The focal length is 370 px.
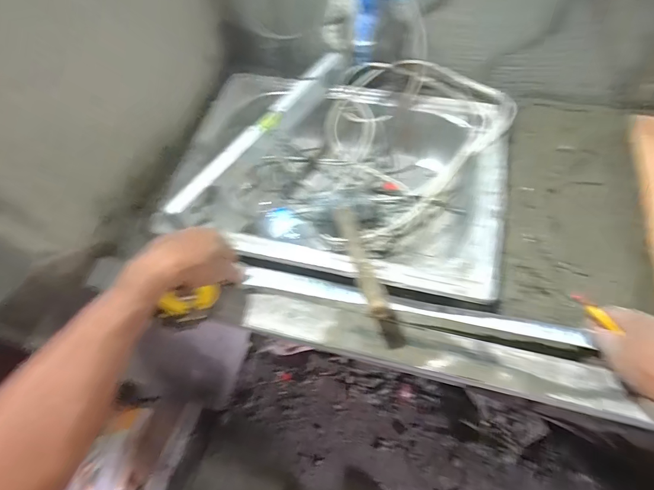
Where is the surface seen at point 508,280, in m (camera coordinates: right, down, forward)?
(0.261, 0.051, 0.533)

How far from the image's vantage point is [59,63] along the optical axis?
44.7 cm

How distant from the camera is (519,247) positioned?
1.891ft

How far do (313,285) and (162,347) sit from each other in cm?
54.0

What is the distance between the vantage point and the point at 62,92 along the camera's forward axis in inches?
17.81

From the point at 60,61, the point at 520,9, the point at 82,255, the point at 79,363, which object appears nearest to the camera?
the point at 79,363

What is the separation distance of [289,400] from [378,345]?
98.1cm

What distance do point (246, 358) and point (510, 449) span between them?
3.153 ft

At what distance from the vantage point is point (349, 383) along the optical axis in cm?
134.3

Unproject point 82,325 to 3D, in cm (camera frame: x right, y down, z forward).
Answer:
(-20.4, 6.7, 31.0)

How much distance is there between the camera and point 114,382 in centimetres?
32.3

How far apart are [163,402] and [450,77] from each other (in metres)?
1.26

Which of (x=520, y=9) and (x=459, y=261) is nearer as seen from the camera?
(x=459, y=261)

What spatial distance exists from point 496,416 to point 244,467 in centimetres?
86.7

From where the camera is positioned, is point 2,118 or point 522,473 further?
point 522,473

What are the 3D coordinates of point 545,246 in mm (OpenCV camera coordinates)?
(332, 2, 562)

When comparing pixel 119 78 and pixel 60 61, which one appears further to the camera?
pixel 119 78

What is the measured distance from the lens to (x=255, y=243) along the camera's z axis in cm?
57.4

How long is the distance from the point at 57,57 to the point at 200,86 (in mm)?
284

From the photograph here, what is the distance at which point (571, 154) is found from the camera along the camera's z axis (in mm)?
654

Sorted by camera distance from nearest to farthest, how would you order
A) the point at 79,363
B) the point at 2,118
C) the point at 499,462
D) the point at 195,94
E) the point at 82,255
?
the point at 79,363 < the point at 2,118 < the point at 82,255 < the point at 195,94 < the point at 499,462

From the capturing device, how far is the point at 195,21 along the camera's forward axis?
0.67 meters

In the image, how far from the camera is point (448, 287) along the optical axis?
0.51m
